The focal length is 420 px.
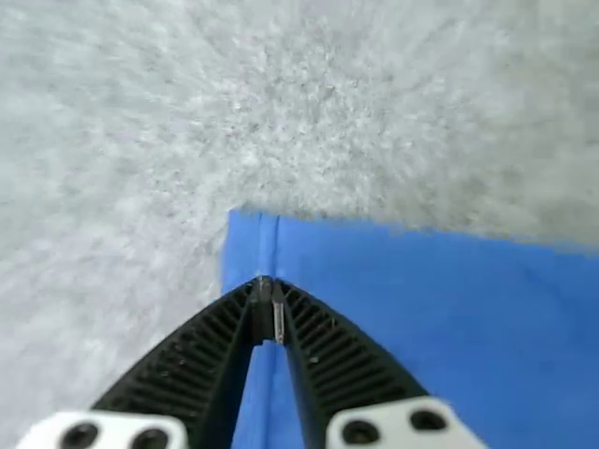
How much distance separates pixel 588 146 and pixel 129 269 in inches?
6.15

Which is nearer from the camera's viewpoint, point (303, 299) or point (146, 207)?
point (303, 299)

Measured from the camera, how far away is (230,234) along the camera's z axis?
147mm

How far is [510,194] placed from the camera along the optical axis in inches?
5.34

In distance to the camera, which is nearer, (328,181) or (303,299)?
(303,299)

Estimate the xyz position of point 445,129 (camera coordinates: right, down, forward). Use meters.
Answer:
(0.050, -0.029, 0.135)

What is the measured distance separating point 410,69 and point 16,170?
141 mm

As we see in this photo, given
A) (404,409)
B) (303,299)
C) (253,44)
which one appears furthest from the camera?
(253,44)

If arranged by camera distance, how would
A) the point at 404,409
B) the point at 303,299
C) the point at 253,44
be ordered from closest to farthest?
the point at 404,409 → the point at 303,299 → the point at 253,44

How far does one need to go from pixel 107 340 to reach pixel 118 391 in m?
0.08

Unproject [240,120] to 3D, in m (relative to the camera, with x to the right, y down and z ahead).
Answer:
(-0.016, -0.033, 0.142)

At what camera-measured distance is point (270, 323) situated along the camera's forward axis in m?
0.12

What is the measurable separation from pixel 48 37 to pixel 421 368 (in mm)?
167

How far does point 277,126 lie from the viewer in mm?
141

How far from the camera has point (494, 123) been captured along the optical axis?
5.27 inches

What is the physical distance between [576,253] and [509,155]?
38 millimetres

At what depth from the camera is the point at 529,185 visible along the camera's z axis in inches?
5.31

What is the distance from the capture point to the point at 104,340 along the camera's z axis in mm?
157

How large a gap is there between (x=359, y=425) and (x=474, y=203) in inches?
3.53

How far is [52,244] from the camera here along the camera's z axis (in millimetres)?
155

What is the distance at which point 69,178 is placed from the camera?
0.498 ft

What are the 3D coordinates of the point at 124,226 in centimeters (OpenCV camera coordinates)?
(-5.8, 0.2, 15.1)

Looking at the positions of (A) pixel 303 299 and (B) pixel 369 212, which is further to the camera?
(B) pixel 369 212
